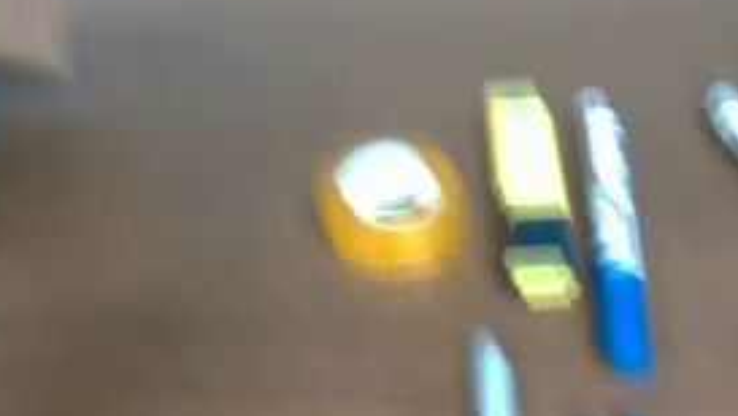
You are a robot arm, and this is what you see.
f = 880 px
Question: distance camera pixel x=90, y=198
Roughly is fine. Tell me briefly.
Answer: 39 cm or so.

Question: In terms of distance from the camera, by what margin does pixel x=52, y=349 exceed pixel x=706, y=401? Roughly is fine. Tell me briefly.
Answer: 5 cm, approximately.

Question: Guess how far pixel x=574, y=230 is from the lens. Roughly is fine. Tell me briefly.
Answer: About 34 cm from the camera.

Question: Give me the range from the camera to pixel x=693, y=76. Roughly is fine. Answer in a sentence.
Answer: That's 41 cm.

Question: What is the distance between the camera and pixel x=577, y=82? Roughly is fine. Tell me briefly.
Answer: Around 42 cm.

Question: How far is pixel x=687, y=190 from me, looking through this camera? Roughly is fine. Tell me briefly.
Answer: 35 cm.

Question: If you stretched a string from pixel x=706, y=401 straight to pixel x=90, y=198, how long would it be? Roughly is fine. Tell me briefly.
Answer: Looks like 26 cm.

